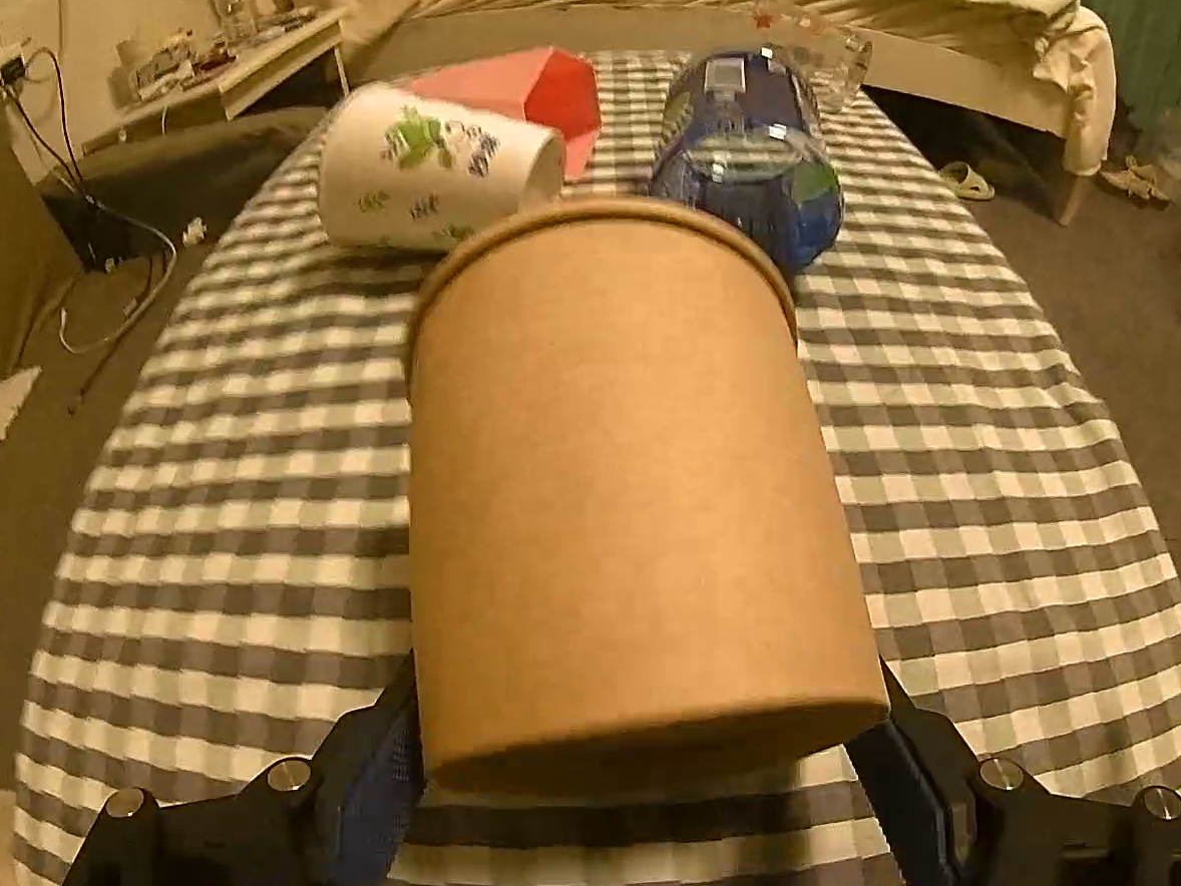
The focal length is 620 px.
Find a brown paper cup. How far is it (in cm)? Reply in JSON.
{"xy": [635, 580], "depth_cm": 6.9}
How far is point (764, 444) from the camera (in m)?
0.08
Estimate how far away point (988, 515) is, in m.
0.17
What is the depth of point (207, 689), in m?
0.13
